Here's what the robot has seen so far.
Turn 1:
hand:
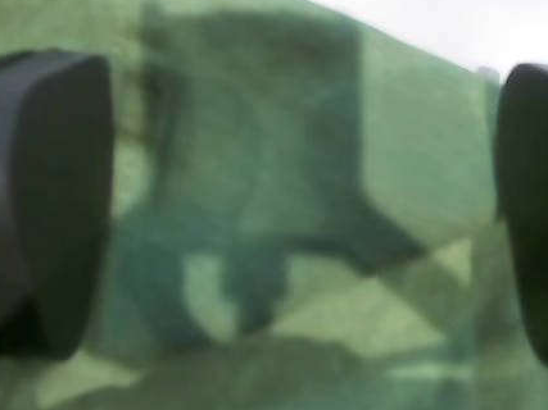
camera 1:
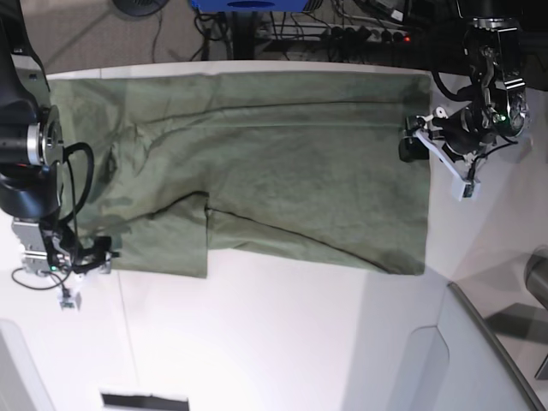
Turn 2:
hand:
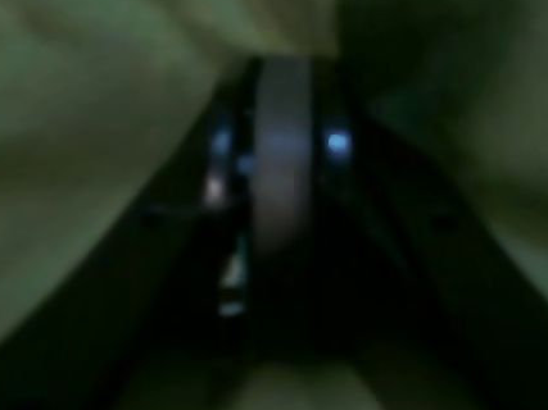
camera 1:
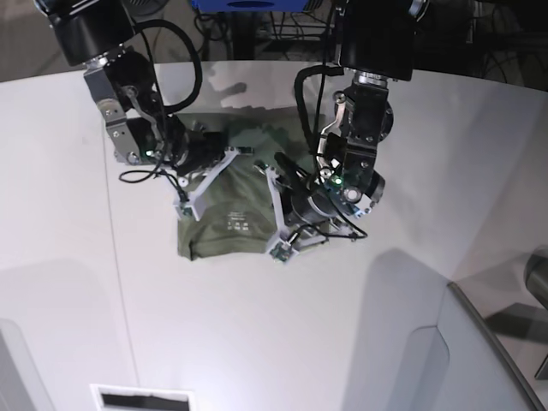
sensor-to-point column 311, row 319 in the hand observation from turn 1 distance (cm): 13.0
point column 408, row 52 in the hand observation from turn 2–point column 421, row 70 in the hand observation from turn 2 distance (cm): 0.4
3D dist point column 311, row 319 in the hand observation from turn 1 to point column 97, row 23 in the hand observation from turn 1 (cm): 6.4
